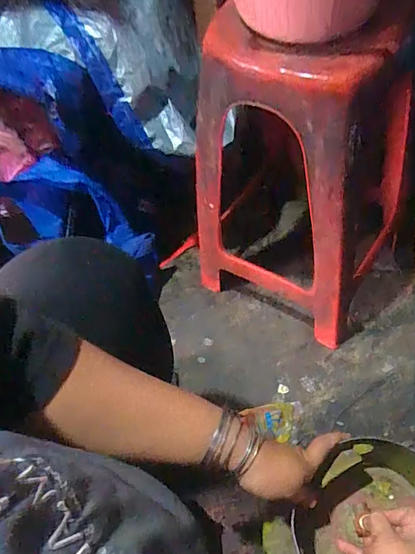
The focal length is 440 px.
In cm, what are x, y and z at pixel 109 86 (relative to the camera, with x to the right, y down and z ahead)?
(-14.2, -28.0, 77.1)

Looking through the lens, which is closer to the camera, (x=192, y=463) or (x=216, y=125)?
(x=192, y=463)

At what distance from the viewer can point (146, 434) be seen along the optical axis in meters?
0.361

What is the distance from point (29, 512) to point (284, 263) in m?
0.948

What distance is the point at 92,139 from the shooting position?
87.9 cm

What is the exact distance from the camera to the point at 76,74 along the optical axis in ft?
2.577

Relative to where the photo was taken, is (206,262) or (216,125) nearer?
(216,125)

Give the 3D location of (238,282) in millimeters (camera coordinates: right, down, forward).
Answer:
(70, 18, 939)

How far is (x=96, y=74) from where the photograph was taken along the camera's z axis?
30.35 inches

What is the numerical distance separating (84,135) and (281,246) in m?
0.476

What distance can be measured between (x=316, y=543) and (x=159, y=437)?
26.8cm

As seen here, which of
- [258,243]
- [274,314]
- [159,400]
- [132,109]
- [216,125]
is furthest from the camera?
[258,243]

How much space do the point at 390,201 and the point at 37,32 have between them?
24.85 inches

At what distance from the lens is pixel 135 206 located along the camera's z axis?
1004 millimetres

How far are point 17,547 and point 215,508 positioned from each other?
56.2 cm

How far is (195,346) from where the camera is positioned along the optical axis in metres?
0.909

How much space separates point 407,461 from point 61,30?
79.7 centimetres

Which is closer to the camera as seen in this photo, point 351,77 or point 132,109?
point 351,77

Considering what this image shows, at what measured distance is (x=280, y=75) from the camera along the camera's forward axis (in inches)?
23.12

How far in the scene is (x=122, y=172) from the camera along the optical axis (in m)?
0.929

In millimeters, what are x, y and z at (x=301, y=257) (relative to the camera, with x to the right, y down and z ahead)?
(236, -41, 1089)

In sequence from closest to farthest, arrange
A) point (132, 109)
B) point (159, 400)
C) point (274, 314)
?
point (159, 400)
point (132, 109)
point (274, 314)

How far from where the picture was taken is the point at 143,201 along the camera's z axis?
988 millimetres
